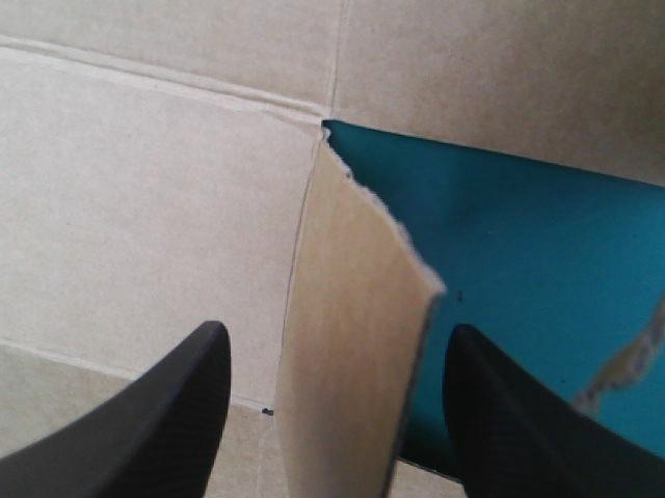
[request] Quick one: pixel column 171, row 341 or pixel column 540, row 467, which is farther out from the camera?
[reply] Pixel column 171, row 341
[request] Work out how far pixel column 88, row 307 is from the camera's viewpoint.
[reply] Roughly 19.9 cm
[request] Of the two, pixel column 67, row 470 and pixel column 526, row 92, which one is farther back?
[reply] Pixel column 526, row 92
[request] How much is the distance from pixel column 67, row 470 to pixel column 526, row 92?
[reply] Roughly 12.2 cm
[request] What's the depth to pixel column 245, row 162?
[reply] Roughly 15.3 cm
